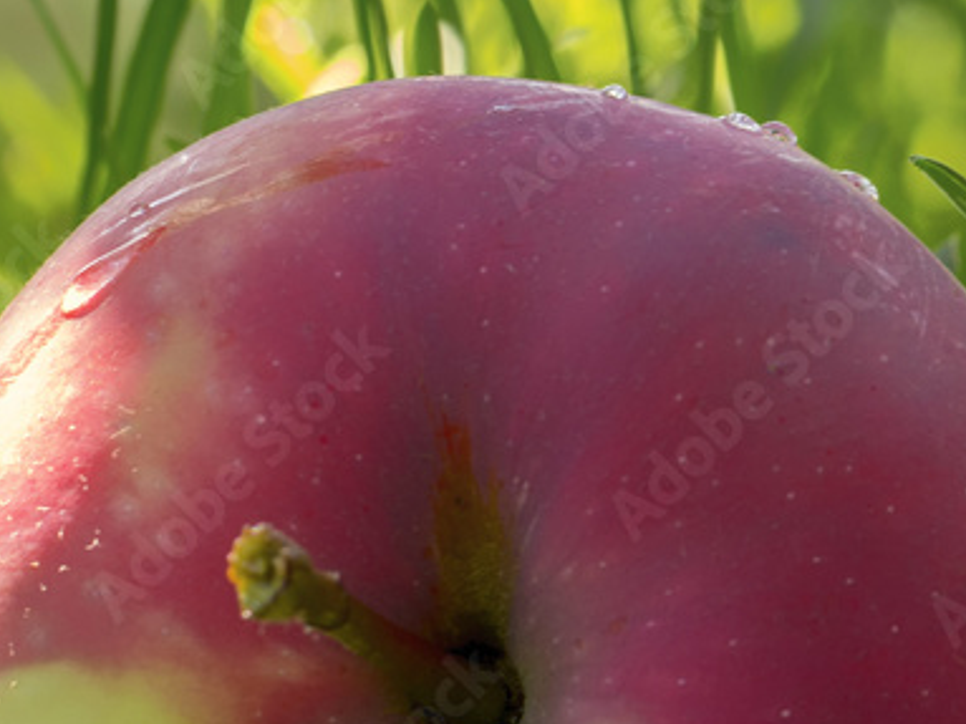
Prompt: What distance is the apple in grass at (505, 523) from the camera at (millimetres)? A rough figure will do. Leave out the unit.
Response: 173

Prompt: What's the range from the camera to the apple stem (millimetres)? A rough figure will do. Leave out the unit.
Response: 167

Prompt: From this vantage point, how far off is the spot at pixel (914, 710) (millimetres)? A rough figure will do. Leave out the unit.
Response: 164

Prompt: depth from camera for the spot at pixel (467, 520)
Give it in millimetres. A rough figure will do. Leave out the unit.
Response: 174

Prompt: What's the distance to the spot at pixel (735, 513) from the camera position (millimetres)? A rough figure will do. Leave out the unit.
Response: 166

